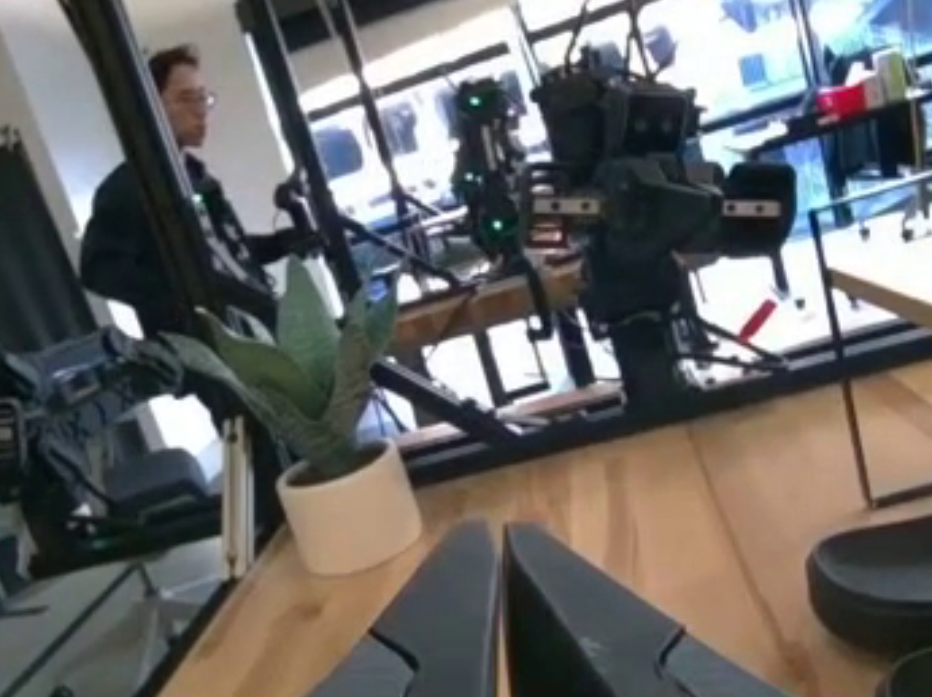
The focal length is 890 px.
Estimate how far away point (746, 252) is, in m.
0.583
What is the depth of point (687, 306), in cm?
72.6
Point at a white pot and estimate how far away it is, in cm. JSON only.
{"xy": [357, 528], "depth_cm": 64.5}
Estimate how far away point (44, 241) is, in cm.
346.2
